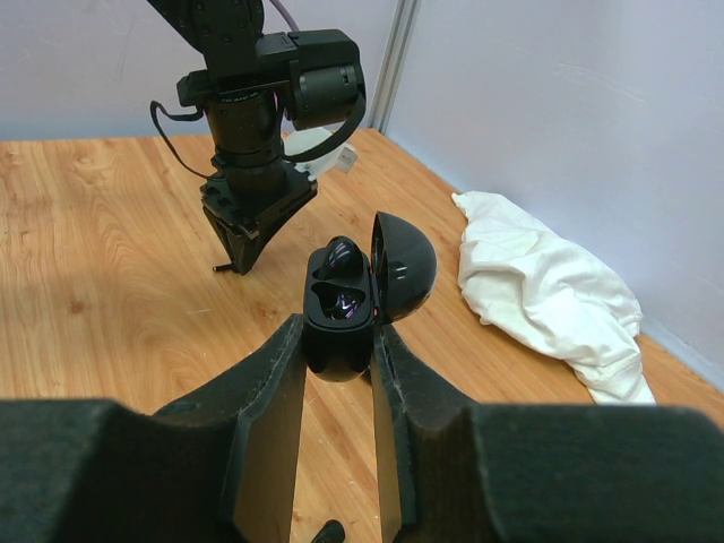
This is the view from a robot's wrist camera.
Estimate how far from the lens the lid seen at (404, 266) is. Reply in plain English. 0.121 m or so.
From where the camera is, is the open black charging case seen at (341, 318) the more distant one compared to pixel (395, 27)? no
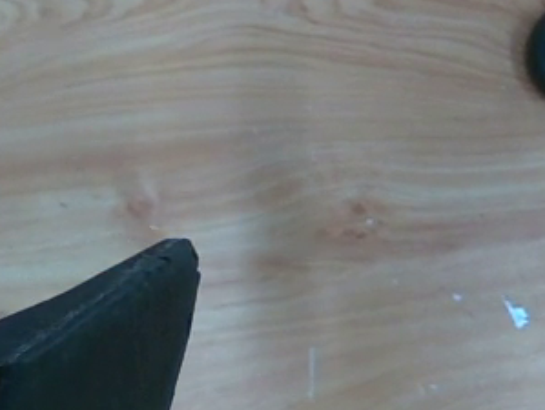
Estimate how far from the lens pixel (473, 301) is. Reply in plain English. 0.307 m or so.
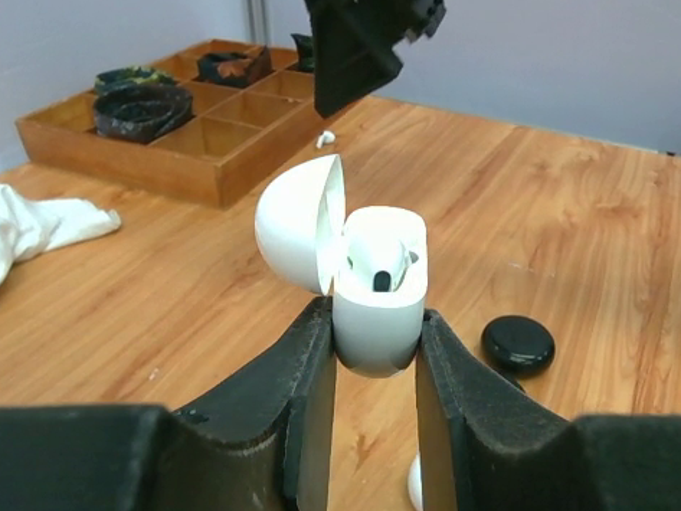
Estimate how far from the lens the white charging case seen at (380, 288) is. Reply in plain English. 0.120 m or so.
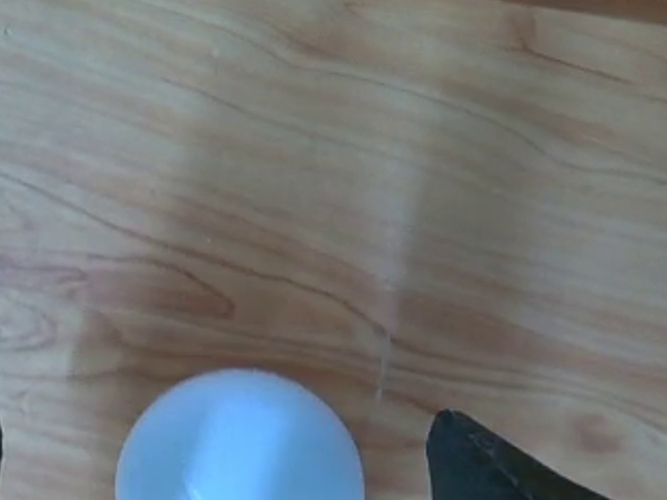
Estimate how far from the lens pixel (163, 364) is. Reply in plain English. 0.170 m or so.
